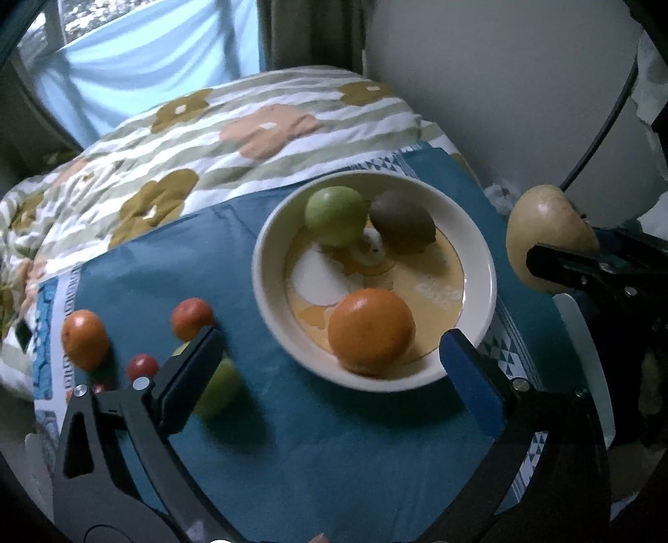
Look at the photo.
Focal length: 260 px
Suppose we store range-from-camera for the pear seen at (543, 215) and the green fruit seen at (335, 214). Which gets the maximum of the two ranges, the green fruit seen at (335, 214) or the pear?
The green fruit.
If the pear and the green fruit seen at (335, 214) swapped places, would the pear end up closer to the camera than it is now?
No.
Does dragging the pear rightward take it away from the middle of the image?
Yes.
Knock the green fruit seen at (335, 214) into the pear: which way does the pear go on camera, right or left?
Right.
